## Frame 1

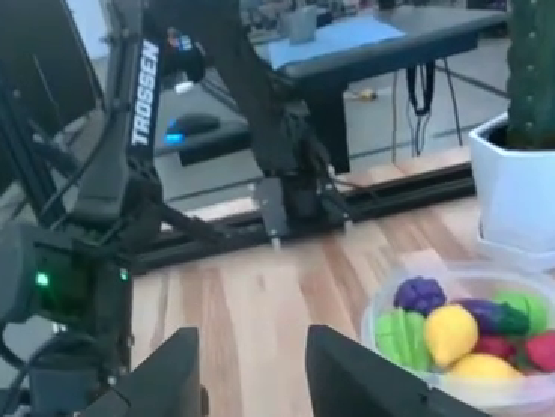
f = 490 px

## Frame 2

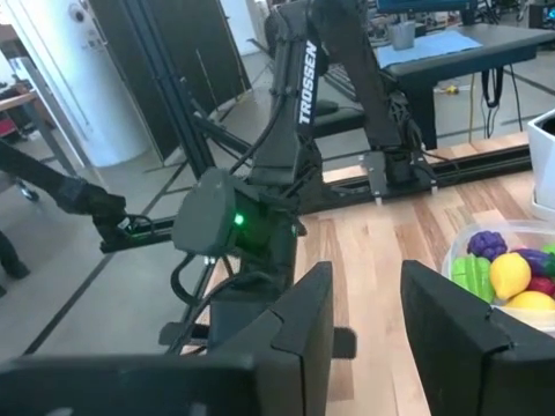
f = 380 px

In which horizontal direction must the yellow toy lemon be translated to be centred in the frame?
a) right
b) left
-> b)
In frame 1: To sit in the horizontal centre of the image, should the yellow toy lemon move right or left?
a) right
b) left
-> b)
